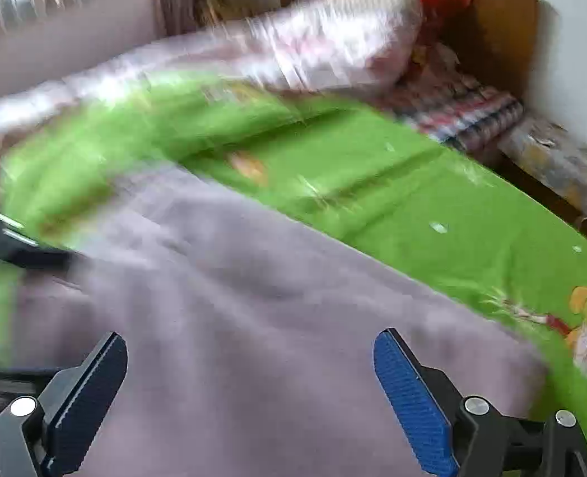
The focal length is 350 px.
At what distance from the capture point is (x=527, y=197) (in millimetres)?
354

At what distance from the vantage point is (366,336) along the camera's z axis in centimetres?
16.8

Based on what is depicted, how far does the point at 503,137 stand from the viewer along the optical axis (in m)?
0.942

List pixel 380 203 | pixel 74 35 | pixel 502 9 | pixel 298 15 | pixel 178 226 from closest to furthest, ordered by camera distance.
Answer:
pixel 178 226
pixel 380 203
pixel 502 9
pixel 298 15
pixel 74 35

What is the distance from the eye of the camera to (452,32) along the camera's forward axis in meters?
1.160

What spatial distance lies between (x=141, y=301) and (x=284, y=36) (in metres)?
1.358

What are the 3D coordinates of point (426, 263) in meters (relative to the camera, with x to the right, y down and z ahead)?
(0.115, 0.021, 0.283)

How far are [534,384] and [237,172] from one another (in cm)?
34.6

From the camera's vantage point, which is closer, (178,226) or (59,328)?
(59,328)

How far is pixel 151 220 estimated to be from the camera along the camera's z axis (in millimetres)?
227

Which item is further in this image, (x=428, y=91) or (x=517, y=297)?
(x=428, y=91)

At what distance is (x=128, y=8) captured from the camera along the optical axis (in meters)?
1.598

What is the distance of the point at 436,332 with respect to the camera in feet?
0.559

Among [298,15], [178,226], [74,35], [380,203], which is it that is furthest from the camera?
[74,35]

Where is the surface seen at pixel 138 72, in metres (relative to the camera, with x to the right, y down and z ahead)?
(-0.513, -0.576, 0.998)

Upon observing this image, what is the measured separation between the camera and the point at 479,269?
0.277m

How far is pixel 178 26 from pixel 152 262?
213.0 cm

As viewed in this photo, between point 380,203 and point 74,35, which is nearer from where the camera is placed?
point 380,203

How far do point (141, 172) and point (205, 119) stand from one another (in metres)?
0.147

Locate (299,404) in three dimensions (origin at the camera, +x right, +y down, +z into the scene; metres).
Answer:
(0.004, 0.078, 0.149)

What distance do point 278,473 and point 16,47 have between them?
224.0 cm

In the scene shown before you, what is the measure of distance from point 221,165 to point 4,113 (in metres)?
0.946

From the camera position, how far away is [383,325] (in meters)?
0.173
